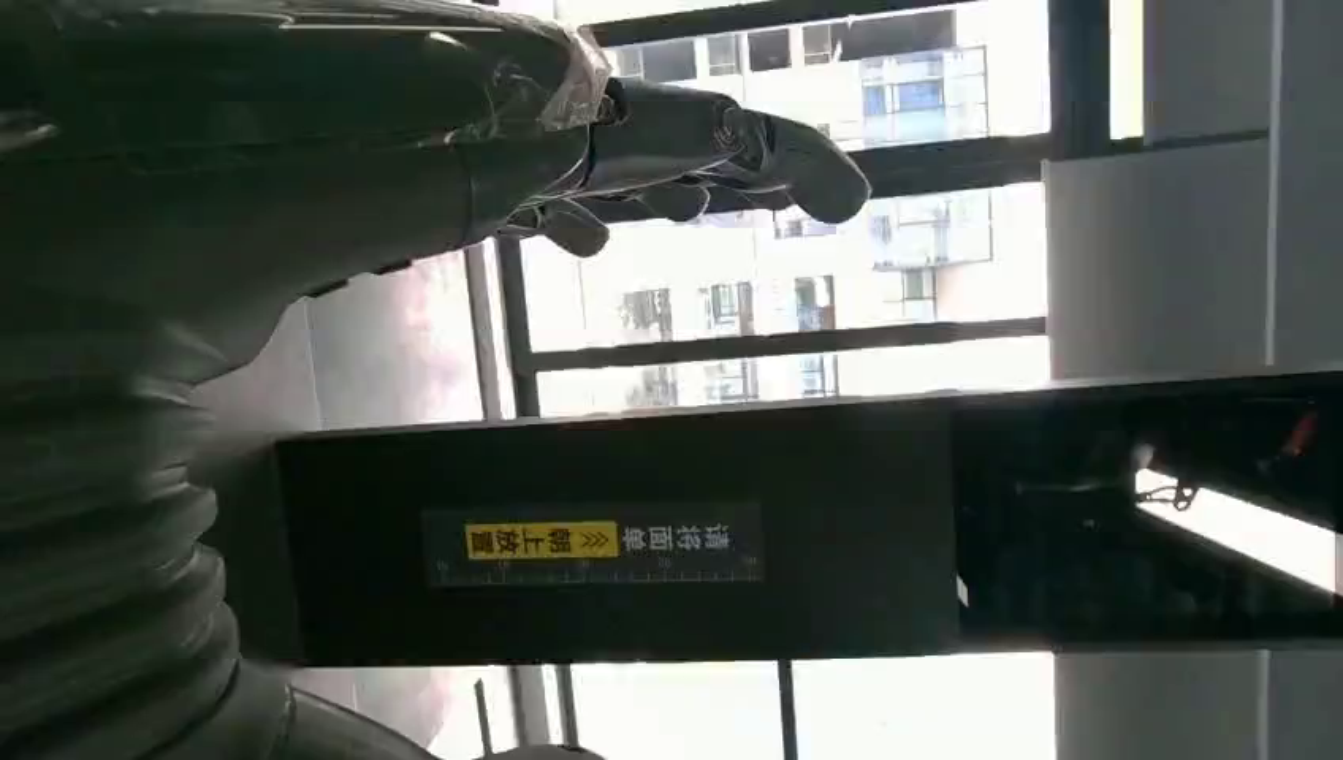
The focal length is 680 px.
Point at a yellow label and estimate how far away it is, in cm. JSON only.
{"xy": [510, 539], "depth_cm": 39.5}
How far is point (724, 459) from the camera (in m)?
0.373
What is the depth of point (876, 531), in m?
0.366
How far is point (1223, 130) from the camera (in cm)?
176.7
